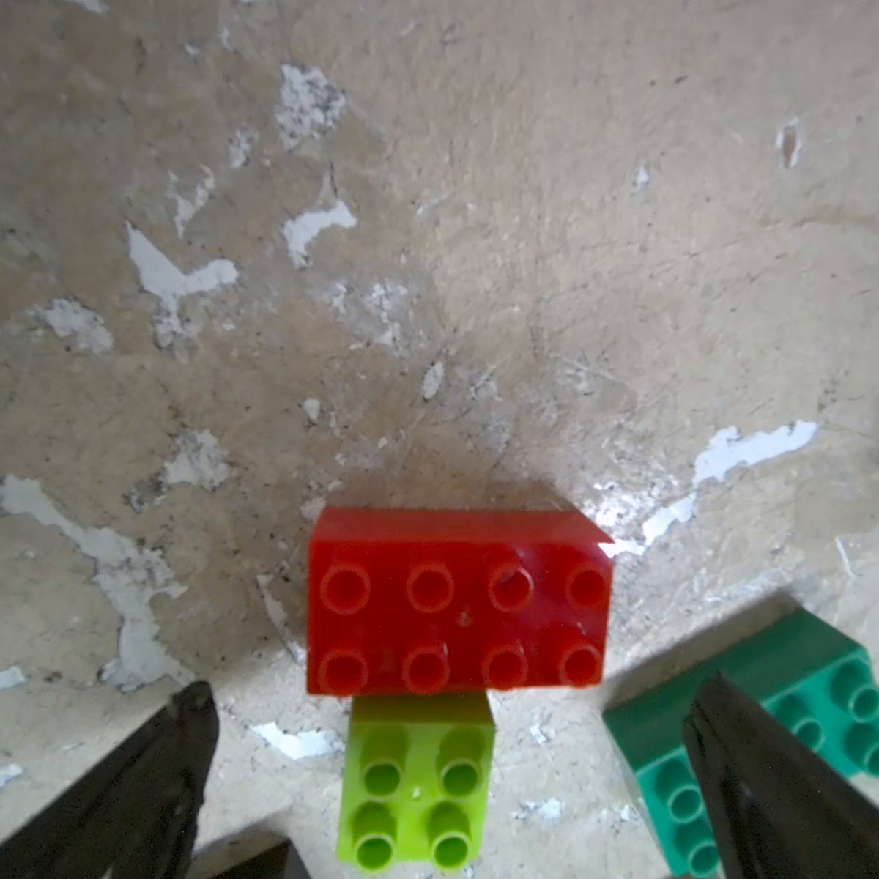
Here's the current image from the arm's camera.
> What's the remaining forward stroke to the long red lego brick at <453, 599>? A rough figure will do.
12 millimetres.
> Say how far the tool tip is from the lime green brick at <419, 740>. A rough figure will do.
17 millimetres.
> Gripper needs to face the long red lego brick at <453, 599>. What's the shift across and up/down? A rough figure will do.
2 millimetres left; 15 millimetres up.
